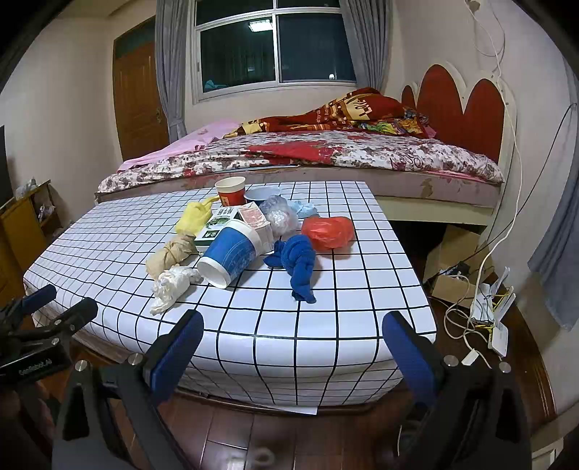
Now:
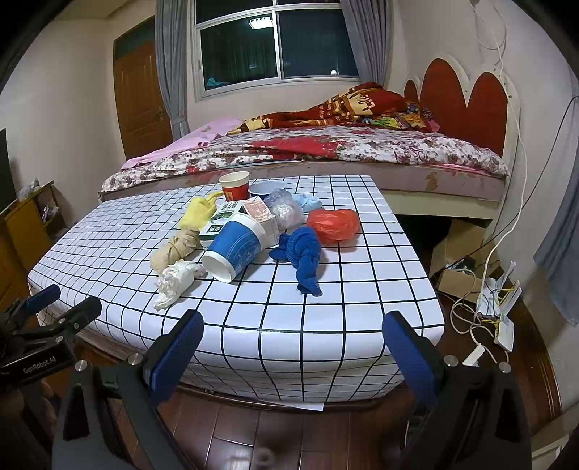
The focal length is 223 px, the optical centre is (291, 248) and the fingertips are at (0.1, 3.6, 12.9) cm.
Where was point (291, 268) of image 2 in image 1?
[286, 275]
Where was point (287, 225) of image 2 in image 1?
[282, 231]
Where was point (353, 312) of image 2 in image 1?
[346, 319]
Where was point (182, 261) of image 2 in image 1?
[177, 267]
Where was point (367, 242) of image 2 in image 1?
[361, 249]
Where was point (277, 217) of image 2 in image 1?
[272, 223]
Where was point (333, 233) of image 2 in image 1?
[327, 241]
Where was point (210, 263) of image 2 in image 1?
[205, 268]
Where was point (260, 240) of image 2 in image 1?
[255, 247]
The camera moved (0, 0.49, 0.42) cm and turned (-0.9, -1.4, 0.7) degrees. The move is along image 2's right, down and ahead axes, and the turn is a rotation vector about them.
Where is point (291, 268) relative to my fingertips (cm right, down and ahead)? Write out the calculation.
Same point in image 1: (286, 275)
Lens distortion: small
With the camera's turn undone = (286, 275) rotated by (0.9, 1.4, -0.7) degrees = (292, 271)
Parallax in y = 271 - 268 = 3 px, too small to triangulate
Depth by eye: about 31.6 cm
Right of the camera = (x - centre x) * depth / focal length = (291 - 291) * 31.6 / 223 = 0.0 cm
Down from the camera = (y - centre y) * depth / focal length = (268 - 248) * 31.6 / 223 = 2.8 cm
From the fingertips = (right, down, depth) - fingertips = (0.0, 2.8, 31.6) - (0.1, 3.6, 12.9) = (-0.1, -0.8, 18.7) cm
Between the fingers? no
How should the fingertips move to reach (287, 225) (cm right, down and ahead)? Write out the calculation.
Same point in image 1: (282, 231)
Lens distortion: small
With the camera's turn undone = (282, 231) rotated by (0.9, 1.4, -0.7) degrees = (287, 228)
Parallax in y = 228 - 225 = 3 px, too small to triangulate
Depth by eye: about 37.2 cm
Right of the camera: about -0.8 cm
Down from the camera: about -4.0 cm
From the fingertips = (right, down, depth) - fingertips = (-0.8, -4.0, 37.2) - (0.1, 3.6, 12.9) = (-0.9, -7.6, 24.3) cm
Between the fingers? no
